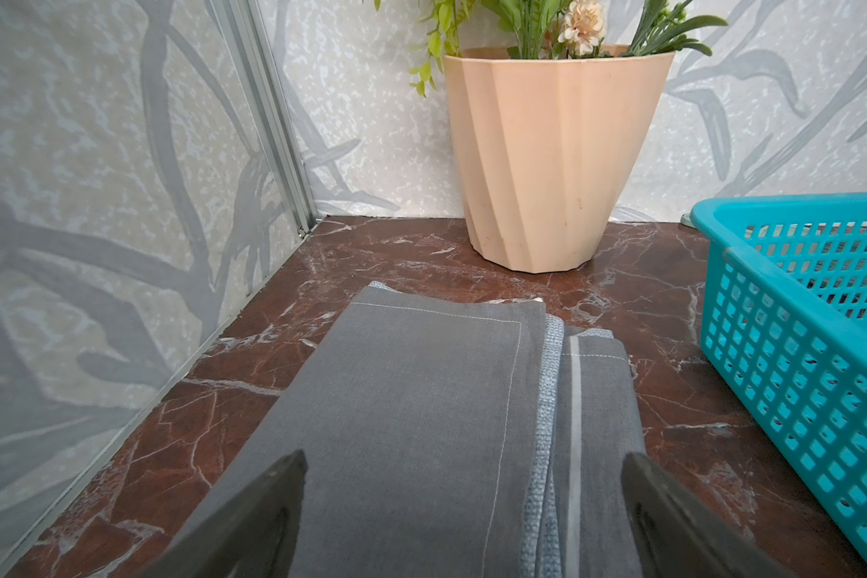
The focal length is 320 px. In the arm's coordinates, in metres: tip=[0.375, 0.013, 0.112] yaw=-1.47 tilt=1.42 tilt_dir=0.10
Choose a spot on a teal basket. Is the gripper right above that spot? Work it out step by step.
Teal basket: at (814, 332)
Where the gripper would land: below the image
Error right in the image ≈ 0.155 m
Error up in the image ≈ 0.055 m
Image right, in the arm's axes = (cos(yaw), sin(yaw)) = (cos(-1.47), sin(-1.47)) = (0.101, -0.995)
Image up, in the arm's axes = (-sin(yaw), cos(yaw)) = (0.995, 0.101)
Move = error right × image right + error up × image up = 0.155 × (0.101, -0.995) + 0.055 × (0.995, 0.101) = (0.070, -0.149) m
New position = tip + move = (0.375, 0.013) + (0.070, -0.149) = (0.445, -0.136) m
Length of the move = √(0.070² + (-0.149)²) = 0.165 m
Lined up (within 0.02 m)? 0.165 ≥ 0.02, so no
